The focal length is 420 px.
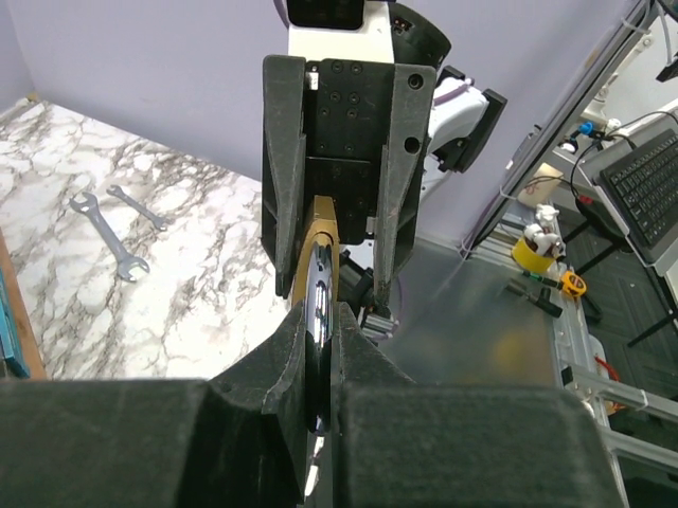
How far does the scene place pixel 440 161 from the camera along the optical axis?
580 mm

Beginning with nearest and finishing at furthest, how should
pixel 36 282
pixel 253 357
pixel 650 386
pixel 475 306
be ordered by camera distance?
1. pixel 253 357
2. pixel 36 282
3. pixel 475 306
4. pixel 650 386

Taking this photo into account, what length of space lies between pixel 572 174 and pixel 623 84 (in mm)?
3014

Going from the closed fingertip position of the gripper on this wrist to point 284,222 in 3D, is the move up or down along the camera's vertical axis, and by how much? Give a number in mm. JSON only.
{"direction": "up", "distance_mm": 35}

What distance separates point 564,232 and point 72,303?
8.288ft

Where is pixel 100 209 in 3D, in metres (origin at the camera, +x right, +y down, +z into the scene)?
(-0.449, -0.093, 0.764)

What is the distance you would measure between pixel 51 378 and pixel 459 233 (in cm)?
81.2

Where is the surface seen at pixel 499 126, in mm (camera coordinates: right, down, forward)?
(292, -246, 764)

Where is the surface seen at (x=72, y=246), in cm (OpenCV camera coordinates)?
(-45.8, -2.2, 69.9)

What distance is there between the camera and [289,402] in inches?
2.77

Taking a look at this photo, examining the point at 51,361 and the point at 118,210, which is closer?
the point at 51,361

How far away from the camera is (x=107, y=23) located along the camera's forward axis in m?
0.778

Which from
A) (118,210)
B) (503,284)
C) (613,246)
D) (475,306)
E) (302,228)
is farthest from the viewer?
(613,246)

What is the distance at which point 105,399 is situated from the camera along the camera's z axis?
0.033 metres

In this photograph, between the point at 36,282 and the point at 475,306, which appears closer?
the point at 36,282

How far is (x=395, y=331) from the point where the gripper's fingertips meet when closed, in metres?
0.643

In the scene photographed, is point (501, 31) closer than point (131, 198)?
Yes

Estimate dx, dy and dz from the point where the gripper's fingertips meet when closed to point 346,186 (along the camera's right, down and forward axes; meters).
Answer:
(0.009, -0.060, 0.088)

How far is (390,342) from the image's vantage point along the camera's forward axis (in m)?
0.754

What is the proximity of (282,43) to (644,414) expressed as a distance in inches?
38.98

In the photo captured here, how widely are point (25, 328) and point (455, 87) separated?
0.665 meters

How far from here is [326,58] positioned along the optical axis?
0.216 meters

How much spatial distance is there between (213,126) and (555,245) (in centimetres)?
80.9

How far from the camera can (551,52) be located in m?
0.658

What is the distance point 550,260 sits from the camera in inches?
38.00

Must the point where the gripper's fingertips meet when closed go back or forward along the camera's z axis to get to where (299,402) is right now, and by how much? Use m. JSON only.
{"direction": "back", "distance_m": 0.062}

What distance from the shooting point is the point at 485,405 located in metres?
0.034
